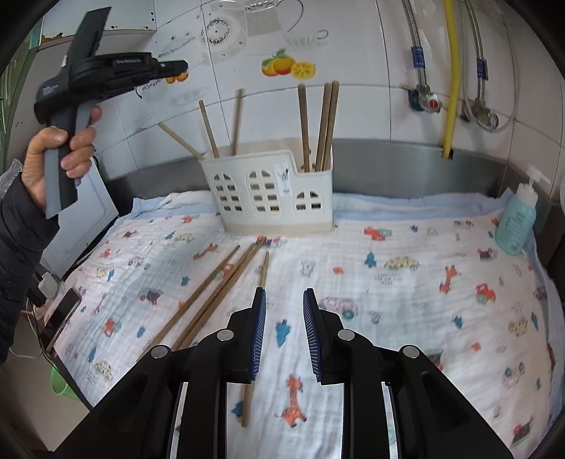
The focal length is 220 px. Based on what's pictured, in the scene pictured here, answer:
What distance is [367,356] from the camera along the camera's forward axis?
0.213 feet

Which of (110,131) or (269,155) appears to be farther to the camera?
(110,131)

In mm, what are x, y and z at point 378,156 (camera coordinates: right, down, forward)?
(178, -154, 352)

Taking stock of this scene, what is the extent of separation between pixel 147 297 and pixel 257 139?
0.359 metres

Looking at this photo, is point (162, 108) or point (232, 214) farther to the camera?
point (162, 108)

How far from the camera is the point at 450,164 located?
0.313 m

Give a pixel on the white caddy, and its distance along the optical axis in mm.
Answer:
(272, 192), 303 mm

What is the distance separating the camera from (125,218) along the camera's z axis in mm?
518

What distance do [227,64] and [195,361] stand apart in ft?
1.512

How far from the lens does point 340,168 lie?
0.386 metres

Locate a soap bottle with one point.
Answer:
(517,219)

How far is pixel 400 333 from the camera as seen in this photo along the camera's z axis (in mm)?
193

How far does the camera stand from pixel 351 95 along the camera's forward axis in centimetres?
31.3

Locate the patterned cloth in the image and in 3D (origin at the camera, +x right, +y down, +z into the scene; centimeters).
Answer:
[406, 282], at (15.8, 5.4, 23.9)

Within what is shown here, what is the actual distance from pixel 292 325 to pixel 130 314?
25.0cm

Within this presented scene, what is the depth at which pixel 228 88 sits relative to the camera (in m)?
0.345

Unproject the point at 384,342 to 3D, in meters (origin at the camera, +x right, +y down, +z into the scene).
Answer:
(0.107, 0.106, 0.191)

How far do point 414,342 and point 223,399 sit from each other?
0.212 metres

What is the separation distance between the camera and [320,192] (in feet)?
0.963

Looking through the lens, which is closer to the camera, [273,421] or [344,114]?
[273,421]
